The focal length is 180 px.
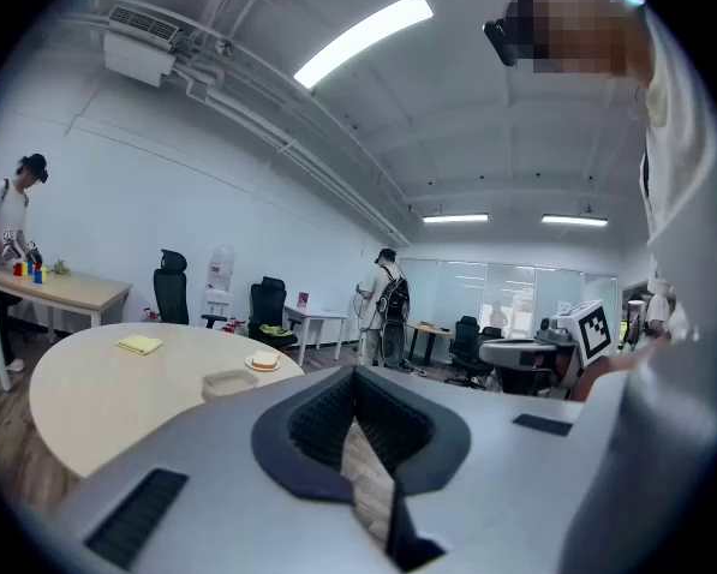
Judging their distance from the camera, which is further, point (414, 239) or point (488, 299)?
point (414, 239)

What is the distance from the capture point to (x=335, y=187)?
8.356 ft

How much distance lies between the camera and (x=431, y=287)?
4262 millimetres

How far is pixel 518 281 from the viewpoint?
10.833 ft

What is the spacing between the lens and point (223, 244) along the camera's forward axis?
5.901ft

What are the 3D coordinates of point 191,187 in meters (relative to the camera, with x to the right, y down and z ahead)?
(-1.842, -1.088, 1.392)

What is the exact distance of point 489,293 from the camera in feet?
11.76

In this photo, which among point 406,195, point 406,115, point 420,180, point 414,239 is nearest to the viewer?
point 406,115

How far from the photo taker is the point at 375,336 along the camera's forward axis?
6.327ft

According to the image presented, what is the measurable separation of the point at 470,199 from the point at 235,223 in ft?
14.73

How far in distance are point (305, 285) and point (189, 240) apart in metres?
1.73

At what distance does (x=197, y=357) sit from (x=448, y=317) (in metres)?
4.32

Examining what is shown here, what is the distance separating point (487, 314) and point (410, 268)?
213.7 cm

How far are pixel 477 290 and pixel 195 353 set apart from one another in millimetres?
4598

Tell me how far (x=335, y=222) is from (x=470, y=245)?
3.22m

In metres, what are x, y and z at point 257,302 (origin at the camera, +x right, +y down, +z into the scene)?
(-1.262, 0.198, 2.090)

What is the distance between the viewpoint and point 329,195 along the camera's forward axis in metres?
3.01

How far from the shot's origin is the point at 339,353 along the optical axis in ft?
9.42

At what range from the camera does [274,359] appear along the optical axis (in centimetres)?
71.9

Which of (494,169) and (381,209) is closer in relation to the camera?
(494,169)

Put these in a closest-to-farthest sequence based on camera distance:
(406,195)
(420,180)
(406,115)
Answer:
(406,115) → (420,180) → (406,195)

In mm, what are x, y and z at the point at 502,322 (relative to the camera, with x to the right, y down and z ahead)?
(3103, 786, 3346)

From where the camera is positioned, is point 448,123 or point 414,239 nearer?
point 448,123
